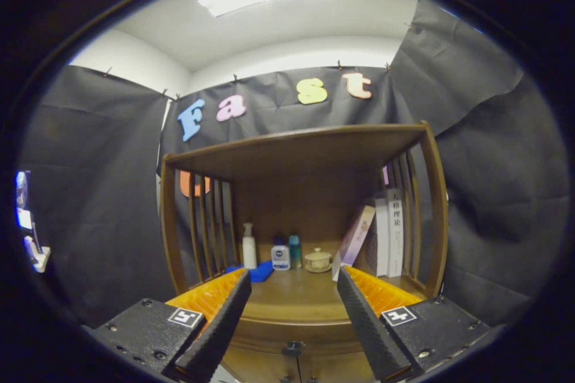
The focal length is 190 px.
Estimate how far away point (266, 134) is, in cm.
104.4
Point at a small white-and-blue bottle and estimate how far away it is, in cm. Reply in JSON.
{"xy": [280, 255], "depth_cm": 57.2}
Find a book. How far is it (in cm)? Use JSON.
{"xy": [353, 239], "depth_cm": 43.5}
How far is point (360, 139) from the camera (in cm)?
33.6
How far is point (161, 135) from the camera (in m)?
1.074
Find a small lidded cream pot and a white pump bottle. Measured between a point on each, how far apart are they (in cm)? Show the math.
Small lidded cream pot: pixel (318, 259), depth ≈ 51.4 cm
White pump bottle: pixel (249, 247), depth ≈ 57.9 cm
Difference across the image ≈ 21.9 cm
Depth difference = 57.9 - 51.4 = 6.5 cm
Distance = √(difference across the image² + depth difference²) = √(21.9² + 6.5²) = 22.8 cm
